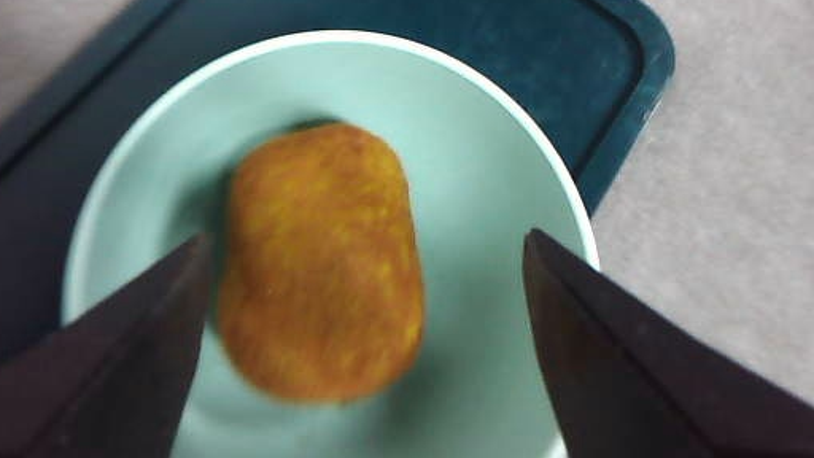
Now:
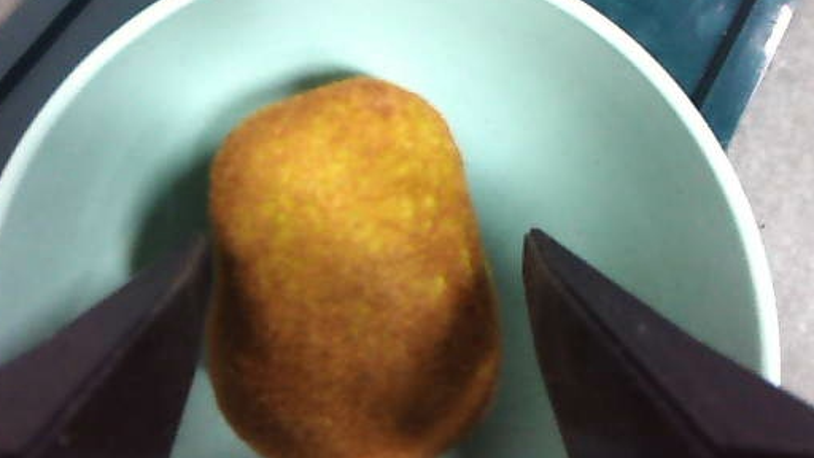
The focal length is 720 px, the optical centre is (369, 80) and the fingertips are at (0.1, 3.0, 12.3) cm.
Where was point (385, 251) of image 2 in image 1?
[351, 242]
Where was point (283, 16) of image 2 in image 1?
[292, 79]
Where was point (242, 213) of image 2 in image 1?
[254, 211]
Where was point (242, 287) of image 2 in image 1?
[251, 261]
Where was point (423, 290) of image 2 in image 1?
[375, 270]
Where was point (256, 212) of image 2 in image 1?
[264, 211]
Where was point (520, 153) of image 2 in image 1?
[450, 185]
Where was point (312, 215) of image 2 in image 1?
[303, 215]
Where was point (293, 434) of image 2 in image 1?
[278, 365]
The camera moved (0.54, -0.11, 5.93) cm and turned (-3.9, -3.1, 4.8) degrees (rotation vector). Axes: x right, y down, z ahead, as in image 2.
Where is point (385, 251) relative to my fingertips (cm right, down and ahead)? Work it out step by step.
Same point in image 1: (351, 242)
Lens distortion: small
Without the rotation = (351, 242) rotated by (3.9, 3.1, -4.8) degrees = (401, 191)
Parallax in y = 191 - 251 = -60 px
Pixels from centre = 191 - 80 = 111 px
Depth = (focal length * move down - pixels from centre * move ahead) / parallax = (720 * (-0.11) - 111 * 5.93) / (-60) = (-79.2 - 658.23) / (-60) = -737.43 / (-60) = 12.3 cm
Right of the camera = (x - centre x) * depth / focal length = (385 - 369) * 12.3 / 720 = 0.3 cm
Down from the camera = (y - centre y) * depth / focal length = (251 - 80) * 12.3 / 720 = 2.9 cm
Offset = (right, down, depth) - fingertips = (0.3, 2.9, 12.3) - (0.1, 3.0, 12.3) = (0.2, -0.1, 0.0) cm
Between the fingers? yes
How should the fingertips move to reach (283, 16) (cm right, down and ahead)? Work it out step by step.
Same point in image 1: (292, 79)
Lens distortion: small
Without the rotation = (292, 79) rotated by (3.9, 3.1, -4.8) degrees = (329, 35)
Parallax in x = 329 - 283 = 46 px
Pixels from centre = 329 - 369 = -40 px
Depth = (focal length * move right - pixels from centre * move ahead) / parallax = (720 * 0.54 - (-40) * 5.93) / 46 = (388.8 - (-237.2)) / 46 = 626 / 46 = 13.6 cm
Right of the camera = (x - centre x) * depth / focal length = (283 - 369) * 13.6 / 720 = -1.6 cm
Down from the camera = (y - centre y) * depth / focal length = (16 - 80) * 13.6 / 720 = -1.2 cm
Offset = (right, down, depth) - fingertips = (-1.6, -1.2, 13.6) - (0.1, 3.0, 12.3) = (-1.7, -4.2, 1.3) cm
Between the fingers? no
